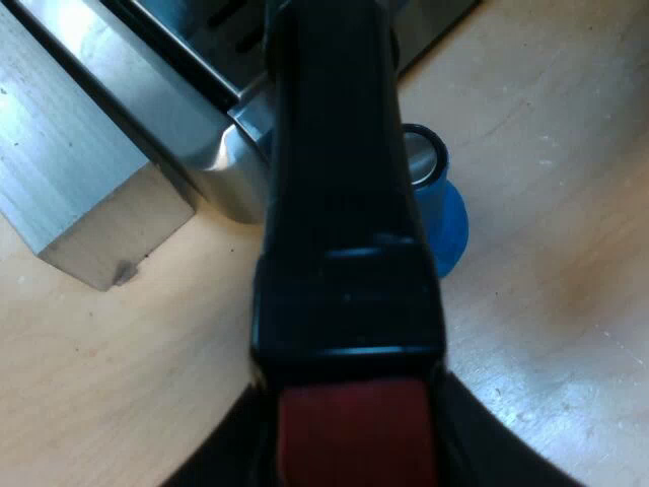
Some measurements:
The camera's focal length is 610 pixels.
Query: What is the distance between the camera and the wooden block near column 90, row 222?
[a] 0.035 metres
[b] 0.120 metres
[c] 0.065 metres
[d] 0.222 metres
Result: d
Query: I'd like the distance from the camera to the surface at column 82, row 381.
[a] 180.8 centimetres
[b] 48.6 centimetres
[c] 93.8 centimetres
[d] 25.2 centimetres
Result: d
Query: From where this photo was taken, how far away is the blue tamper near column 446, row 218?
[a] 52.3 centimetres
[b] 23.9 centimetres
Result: b
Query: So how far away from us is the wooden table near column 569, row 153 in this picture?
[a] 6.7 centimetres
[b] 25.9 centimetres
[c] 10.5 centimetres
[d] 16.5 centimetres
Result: b
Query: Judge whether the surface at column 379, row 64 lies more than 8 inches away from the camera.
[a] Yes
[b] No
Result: b
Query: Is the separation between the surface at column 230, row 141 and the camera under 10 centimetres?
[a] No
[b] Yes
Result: a
